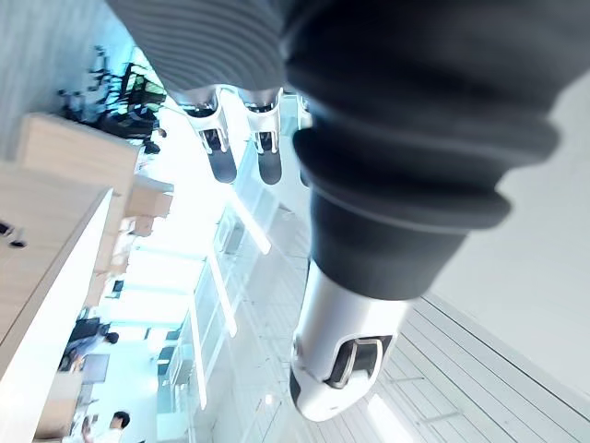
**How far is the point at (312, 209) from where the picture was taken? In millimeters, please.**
79 mm

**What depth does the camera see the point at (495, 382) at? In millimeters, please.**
1757 mm

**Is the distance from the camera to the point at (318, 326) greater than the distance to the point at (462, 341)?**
No

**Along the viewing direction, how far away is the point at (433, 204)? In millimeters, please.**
58 mm

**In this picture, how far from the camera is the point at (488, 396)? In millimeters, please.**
1782 mm

